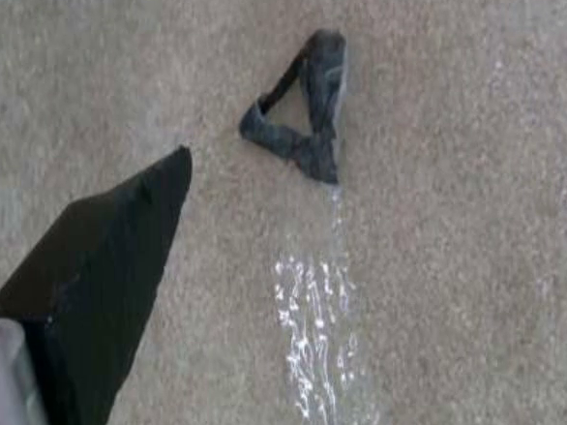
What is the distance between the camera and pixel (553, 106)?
about 207 mm

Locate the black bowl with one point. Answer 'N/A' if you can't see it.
N/A

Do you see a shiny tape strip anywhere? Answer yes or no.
yes

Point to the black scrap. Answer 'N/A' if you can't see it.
(303, 112)

